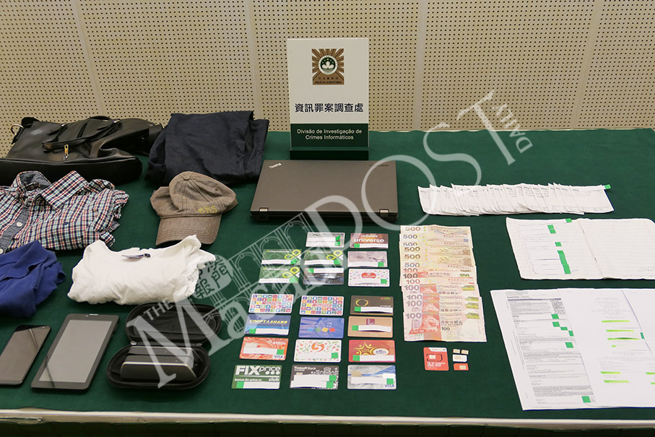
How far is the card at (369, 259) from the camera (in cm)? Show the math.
Endpoints: (347, 259), (387, 259)
Actual span ~ 8.7 cm
Span in the image = 387 - 347 = 40 px
Focal length ~ 670 px
Depth = focal length * actual span / span in the image = 670 * 8.7 / 40 = 145.7 cm
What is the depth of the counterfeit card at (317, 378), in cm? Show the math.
Endpoints: (290, 377), (338, 378)
Actual span ~ 8.5 cm
Span in the image = sqrt((338 - 290)**2 + (378 - 377)**2) = 48 px
Depth = focal length * actual span / span in the image = 670 * 8.5 / 48 = 118.6 cm
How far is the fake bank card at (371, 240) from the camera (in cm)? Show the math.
Endpoints: (349, 240), (388, 241)
Actual span ~ 8.6 cm
Span in the image = sqrt((388 - 349)**2 + (241 - 240)**2) = 39 px
Depth = focal length * actual span / span in the image = 670 * 8.6 / 39 = 147.7 cm
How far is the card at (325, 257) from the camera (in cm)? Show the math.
Endpoints: (303, 257), (343, 257)
Actual span ~ 8.8 cm
Span in the image = 343 - 303 = 40 px
Depth = focal length * actual span / span in the image = 670 * 8.8 / 40 = 147.4 cm
